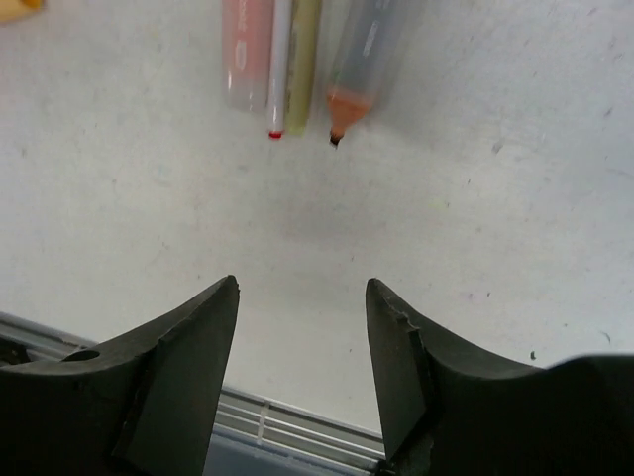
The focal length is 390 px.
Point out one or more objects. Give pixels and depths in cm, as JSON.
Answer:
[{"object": "pink pen", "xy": [246, 50], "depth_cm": 17.9}, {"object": "grey pen", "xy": [365, 50], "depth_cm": 16.9}, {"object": "yellowish pen", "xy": [303, 59], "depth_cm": 18.1}, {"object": "slim white pen", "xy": [280, 69], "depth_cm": 18.6}]

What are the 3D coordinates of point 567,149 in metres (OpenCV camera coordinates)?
(0.122, -0.046, 0.187)

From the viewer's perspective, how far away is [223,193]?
0.247 metres

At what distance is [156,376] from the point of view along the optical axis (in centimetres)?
7.6

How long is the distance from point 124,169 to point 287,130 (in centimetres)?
12.2

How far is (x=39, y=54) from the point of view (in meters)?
0.218

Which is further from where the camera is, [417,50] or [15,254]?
[15,254]

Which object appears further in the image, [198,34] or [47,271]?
[47,271]

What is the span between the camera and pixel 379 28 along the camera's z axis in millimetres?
163

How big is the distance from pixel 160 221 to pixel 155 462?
216 millimetres

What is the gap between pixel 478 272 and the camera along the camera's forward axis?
0.239 m

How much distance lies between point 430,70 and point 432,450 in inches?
6.48

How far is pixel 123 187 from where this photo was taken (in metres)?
0.262

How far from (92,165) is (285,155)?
13.6 cm

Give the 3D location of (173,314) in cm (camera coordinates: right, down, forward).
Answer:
(-3.9, 1.9, 10.6)

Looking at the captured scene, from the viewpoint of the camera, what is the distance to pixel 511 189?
0.205 metres

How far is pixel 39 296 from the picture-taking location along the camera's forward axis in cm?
36.0

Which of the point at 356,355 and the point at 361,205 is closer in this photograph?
the point at 361,205
